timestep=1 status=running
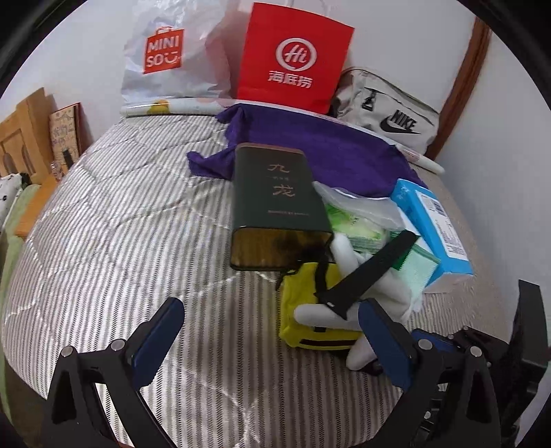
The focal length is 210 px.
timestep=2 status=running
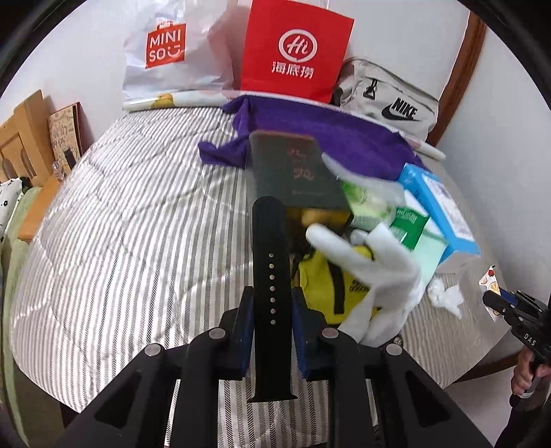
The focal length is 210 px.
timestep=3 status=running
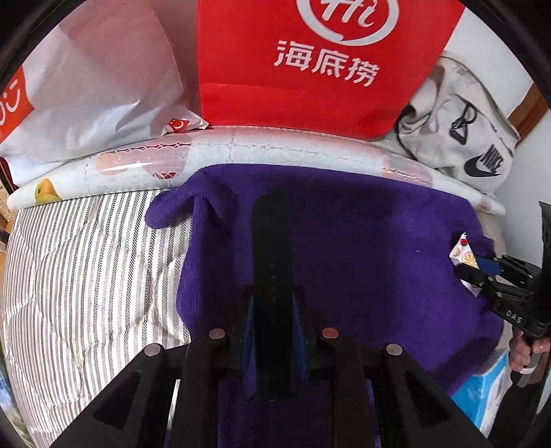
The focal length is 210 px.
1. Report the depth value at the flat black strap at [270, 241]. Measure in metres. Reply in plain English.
Somewhere near 0.107 meters.
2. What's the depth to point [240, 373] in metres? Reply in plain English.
Roughly 0.063 meters from the viewpoint.
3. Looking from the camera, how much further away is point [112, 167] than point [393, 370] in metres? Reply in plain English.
Approximately 0.070 meters.
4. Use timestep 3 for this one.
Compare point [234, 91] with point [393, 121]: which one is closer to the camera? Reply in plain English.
It looks like point [234, 91] is nearer.
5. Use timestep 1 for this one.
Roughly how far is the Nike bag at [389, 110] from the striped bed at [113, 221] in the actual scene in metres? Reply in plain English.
Roughly 0.603 meters in a straight line.
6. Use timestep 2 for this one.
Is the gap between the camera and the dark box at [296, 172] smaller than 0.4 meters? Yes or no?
yes
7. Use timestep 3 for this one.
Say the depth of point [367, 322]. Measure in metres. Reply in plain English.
Maybe 0.145 meters.
